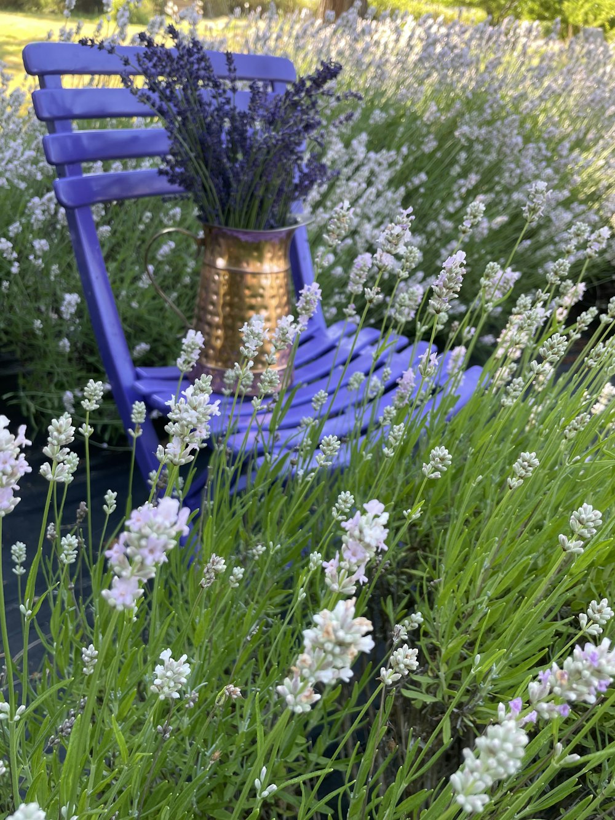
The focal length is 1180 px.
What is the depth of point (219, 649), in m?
1.207
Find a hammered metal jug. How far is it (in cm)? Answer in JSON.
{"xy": [237, 295], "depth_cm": 165.6}
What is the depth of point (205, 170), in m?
1.600
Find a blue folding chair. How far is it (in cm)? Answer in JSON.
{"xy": [147, 184], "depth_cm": 174.5}
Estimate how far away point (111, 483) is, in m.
1.919
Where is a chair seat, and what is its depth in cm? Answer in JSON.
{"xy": [307, 384], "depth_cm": 175.2}
